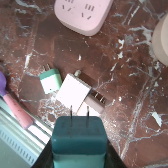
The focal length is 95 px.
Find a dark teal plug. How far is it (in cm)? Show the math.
Location: (79, 135)
Endpoints: (51, 141), (107, 141)
Size in pixels = 107 - 51 = 56 px
True size ≈ 3.9 cm
Depth = focal length × true size / size in pixels = 95 × 3.9 / 56 = 6.6 cm
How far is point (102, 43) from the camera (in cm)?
19.5
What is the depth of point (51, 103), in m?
0.240
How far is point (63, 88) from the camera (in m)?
0.193
